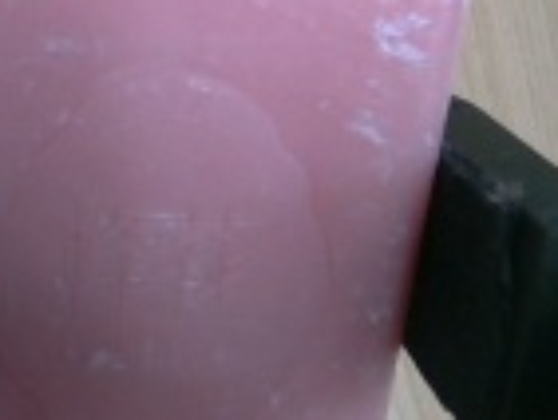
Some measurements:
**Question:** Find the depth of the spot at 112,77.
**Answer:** 0.064 meters

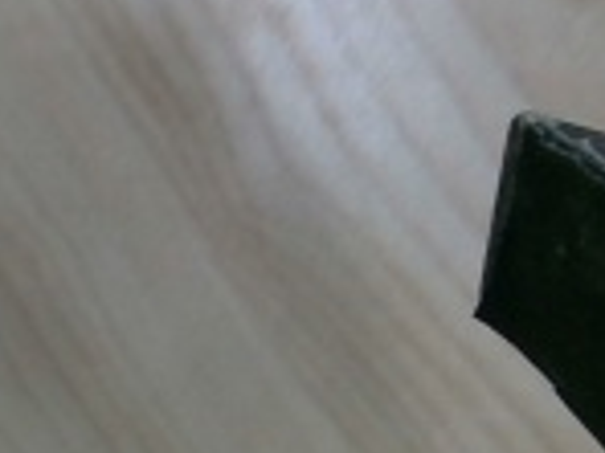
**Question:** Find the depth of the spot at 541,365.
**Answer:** 0.100 meters

